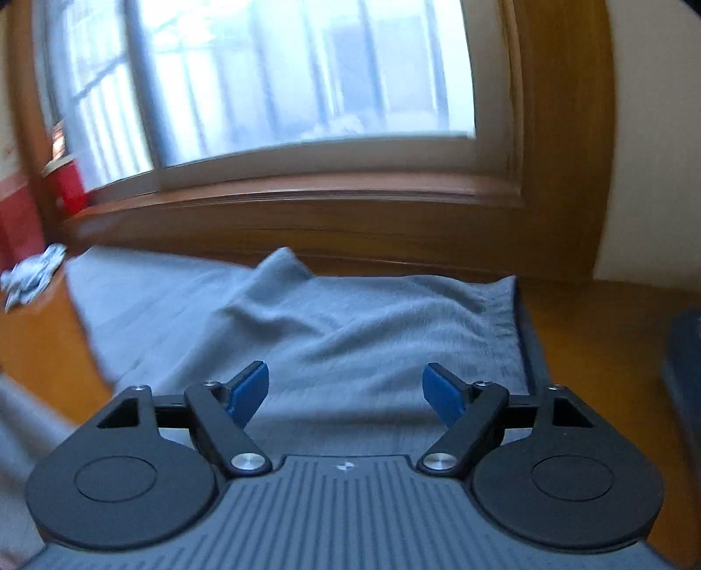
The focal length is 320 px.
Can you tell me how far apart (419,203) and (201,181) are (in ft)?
1.511

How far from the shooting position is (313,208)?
1.314 ft

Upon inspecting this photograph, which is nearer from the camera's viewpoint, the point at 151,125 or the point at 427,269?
the point at 427,269

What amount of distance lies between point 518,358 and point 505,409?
16.5 cm

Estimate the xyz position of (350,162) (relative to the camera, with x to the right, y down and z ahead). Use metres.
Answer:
(0.007, -0.186, 0.452)

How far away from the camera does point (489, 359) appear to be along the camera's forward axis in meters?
0.223

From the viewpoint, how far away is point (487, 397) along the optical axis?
0.082 m

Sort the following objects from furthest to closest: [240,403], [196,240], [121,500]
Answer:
[196,240] → [240,403] → [121,500]

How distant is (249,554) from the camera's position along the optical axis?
3.4cm

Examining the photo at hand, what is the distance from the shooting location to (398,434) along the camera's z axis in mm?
186

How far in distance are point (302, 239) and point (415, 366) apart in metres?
0.263

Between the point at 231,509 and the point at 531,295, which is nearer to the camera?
the point at 231,509

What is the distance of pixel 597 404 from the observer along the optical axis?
0.186 metres

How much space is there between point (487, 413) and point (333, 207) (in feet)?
1.132

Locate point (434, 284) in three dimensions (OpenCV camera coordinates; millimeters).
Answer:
(86, -4, 306)

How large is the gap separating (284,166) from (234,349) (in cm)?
34.1

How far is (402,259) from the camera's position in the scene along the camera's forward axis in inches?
15.16

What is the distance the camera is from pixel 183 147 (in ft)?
1.951

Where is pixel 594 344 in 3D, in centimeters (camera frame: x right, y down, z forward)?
(23.3, 5.2, 23.4)

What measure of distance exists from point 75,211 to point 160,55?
2.198 ft

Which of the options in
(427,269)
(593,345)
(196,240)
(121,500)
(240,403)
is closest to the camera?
(121,500)

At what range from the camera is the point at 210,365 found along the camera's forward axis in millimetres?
257

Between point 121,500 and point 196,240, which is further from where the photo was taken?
point 196,240
